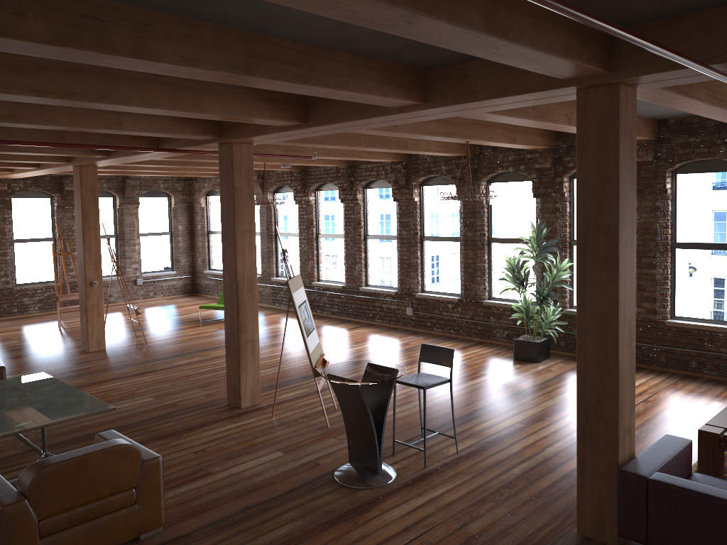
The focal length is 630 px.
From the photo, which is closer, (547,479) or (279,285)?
(547,479)

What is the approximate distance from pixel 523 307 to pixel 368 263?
153 inches

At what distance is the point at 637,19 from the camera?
3.69m

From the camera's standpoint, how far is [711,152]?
26.1 ft

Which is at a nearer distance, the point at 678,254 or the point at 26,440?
the point at 26,440

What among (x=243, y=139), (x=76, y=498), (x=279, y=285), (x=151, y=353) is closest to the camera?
(x=76, y=498)

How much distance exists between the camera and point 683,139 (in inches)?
322

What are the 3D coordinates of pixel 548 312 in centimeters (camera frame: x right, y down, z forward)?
(274, 102, 931)

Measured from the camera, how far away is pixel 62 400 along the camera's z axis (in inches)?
233

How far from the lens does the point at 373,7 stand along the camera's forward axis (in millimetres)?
2514

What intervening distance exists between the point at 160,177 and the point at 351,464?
41.3 ft

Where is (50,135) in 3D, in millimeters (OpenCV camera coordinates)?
(-3545, -1228, 7128)

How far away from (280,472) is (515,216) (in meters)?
6.23

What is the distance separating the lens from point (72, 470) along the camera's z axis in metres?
4.09

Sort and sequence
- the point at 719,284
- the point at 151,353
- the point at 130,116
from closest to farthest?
the point at 130,116
the point at 719,284
the point at 151,353

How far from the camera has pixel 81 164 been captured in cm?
995

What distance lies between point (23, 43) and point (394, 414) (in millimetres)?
4262

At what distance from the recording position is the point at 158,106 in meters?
4.92

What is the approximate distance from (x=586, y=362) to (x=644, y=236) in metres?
5.03

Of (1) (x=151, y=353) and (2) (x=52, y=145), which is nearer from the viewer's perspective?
(2) (x=52, y=145)

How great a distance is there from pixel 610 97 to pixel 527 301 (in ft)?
19.5

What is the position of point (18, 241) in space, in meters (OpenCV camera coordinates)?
(-7.78, -0.04, 14.16)

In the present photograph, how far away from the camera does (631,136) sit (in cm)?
419
